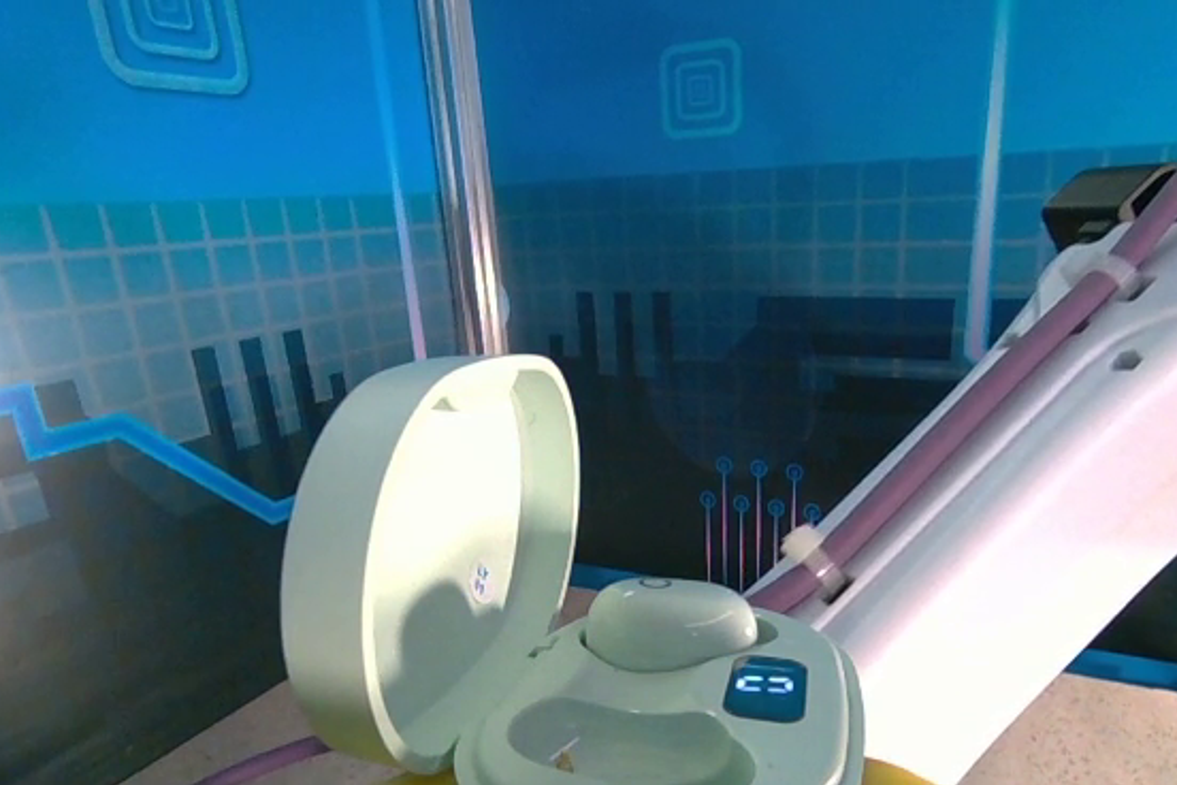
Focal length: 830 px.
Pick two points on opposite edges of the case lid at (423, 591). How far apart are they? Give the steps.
True size ~ 3.7 cm
Endpoints: (402, 766), (453, 360)
Apparent size = sqrt((453 - 402)**2 + (766 - 360)**2) = 409 px
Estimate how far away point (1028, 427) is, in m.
0.179
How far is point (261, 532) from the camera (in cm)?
70.3
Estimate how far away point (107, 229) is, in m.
0.564
